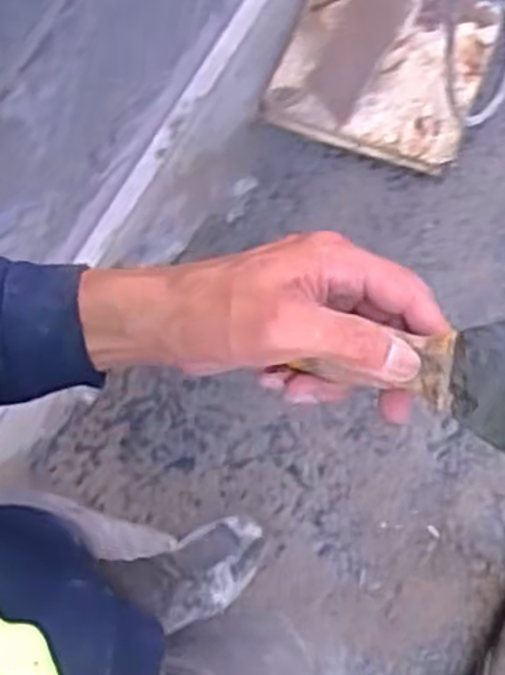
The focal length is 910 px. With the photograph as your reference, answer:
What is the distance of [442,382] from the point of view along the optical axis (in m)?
0.409

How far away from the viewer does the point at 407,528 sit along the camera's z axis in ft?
4.846

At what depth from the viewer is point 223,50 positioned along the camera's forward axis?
1793 millimetres

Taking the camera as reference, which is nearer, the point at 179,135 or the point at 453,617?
the point at 453,617

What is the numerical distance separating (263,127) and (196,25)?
0.232 metres

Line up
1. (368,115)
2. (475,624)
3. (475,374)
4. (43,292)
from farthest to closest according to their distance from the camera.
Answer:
(368,115) → (475,624) → (43,292) → (475,374)

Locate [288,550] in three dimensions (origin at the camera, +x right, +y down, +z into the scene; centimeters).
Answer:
(5.8, 33.9, 150.0)

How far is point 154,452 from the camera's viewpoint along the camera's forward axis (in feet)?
5.128

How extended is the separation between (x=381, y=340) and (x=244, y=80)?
4.741ft

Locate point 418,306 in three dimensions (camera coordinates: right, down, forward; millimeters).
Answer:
(78, -15, 427)

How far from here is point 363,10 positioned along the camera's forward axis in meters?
1.559

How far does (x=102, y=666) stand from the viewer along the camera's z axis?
1.448ft

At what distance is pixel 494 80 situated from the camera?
169.5 centimetres

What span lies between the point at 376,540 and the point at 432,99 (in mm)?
798

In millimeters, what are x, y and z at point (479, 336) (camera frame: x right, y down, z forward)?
(101, -1, 404)

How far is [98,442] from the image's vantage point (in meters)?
1.582

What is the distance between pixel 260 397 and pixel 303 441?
10.8cm

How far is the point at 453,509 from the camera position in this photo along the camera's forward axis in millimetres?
1489

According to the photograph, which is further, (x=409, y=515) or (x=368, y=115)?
(x=368, y=115)

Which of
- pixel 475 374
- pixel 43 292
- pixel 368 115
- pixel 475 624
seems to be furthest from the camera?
pixel 368 115

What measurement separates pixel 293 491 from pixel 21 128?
28.31 inches

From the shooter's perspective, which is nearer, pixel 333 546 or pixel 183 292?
pixel 183 292

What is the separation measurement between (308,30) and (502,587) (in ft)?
3.468
